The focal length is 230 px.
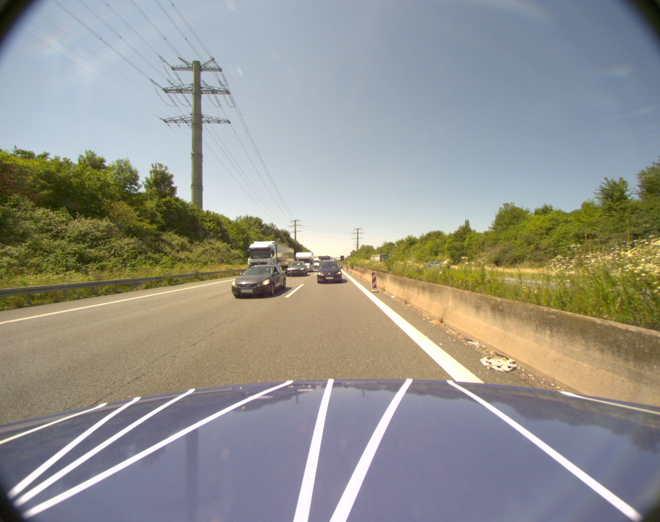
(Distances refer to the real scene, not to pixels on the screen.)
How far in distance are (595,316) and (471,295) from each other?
7.36 ft

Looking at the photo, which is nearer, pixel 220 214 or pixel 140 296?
pixel 140 296

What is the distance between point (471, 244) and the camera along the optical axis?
1768 inches

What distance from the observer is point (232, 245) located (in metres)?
45.3

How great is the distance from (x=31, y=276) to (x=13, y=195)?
9551mm

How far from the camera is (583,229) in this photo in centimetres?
2490

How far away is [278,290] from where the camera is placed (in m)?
12.7

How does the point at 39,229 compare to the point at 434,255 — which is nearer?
the point at 39,229

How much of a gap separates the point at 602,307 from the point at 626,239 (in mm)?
28588

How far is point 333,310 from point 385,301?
2.42 m

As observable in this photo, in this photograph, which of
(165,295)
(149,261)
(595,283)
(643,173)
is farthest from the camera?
(643,173)

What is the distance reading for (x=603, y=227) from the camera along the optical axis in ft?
77.7

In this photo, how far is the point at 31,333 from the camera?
599 cm

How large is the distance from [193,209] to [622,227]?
5408cm

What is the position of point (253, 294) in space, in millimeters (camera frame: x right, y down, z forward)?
(-3345, 1314, 9968)

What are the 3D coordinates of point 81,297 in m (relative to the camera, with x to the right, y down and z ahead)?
(-12.98, 1.74, 12.06)

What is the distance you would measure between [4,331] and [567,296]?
42.7 ft

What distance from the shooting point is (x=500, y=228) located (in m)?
39.4

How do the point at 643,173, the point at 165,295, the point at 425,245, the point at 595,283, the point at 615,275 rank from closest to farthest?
the point at 615,275
the point at 595,283
the point at 165,295
the point at 643,173
the point at 425,245

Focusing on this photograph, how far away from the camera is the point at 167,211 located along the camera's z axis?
32954 millimetres

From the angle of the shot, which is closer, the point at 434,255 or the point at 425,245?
the point at 434,255

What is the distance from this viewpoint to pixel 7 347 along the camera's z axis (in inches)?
199

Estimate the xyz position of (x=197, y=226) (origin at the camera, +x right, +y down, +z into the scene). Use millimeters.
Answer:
(-23322, -6439, 40329)
